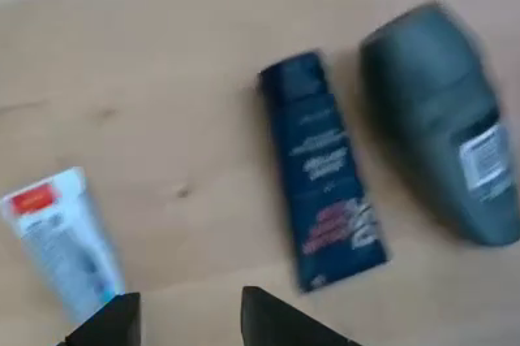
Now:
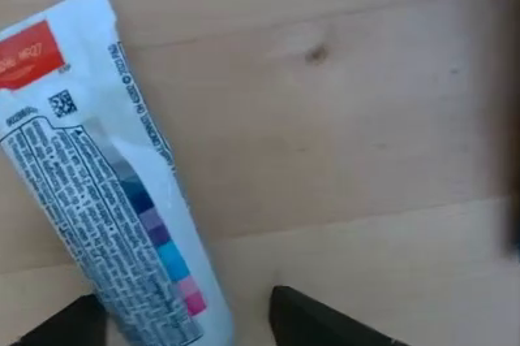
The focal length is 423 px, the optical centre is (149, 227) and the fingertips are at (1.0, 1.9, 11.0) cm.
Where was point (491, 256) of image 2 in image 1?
[290, 292]
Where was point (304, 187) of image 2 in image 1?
[180, 260]
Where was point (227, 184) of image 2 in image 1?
[139, 261]
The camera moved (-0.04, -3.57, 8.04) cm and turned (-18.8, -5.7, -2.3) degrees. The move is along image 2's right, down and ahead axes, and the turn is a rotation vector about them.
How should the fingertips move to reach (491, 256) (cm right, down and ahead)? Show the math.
In image 1: (290, 292)
Lens distortion: small
Corrected for the turn = (290, 292) rotated by (18.8, 5.7, 2.3) degrees = (339, 158)
Disparity in x = 339 - 491 = -152 px
Pixels from centre = 339 - 149 = 190 px
Depth = (focal length · move right - pixels from centre · move ahead) / disparity = (423 · (-0.04) - 190 · 8.04) / (-152) = (-16.92 - 1527.6) / (-152) = -1544.52 / (-152) = 10.2 cm
Right of the camera ≈ 8.4 cm
Down from the camera ≈ 0.7 cm
Offset = (right, down, depth) - fingertips = (8.4, 0.7, 10.2) - (1.0, 1.9, 11.0) = (7.4, -1.2, -0.8) cm
Would closing now pinch that exact spot? no
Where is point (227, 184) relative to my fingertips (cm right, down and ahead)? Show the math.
In image 1: (139, 261)
Lens distortion: small
Corrected for the turn = (139, 261) rotated by (18.8, 5.7, 2.3) degrees = (183, 120)
Disparity in y = 120 - 184 = -64 px
Pixels from centre = 120 - 227 = -107 px
Depth = (focal length · move down - pixels from centre · move ahead) / disparity = (423 · (-3.57) - (-107) · 8.04) / (-64) = (-1510.11 - (-860.28)) / (-64) = -649.83 / (-64) = 10.2 cm
Right of the camera = (x - centre x) · depth / focal length = (227 - 149) · 10.2 / 423 = 1.9 cm
Down from the camera = (y - centre y) · depth / focal length = (184 - 227) · 10.2 / 423 = -1.0 cm
Offset = (right, down, depth) - fingertips = (1.9, -1.0, 10.2) - (1.0, 1.9, 11.0) = (0.9, -2.9, -0.8) cm
Would closing now pinch that exact spot? no
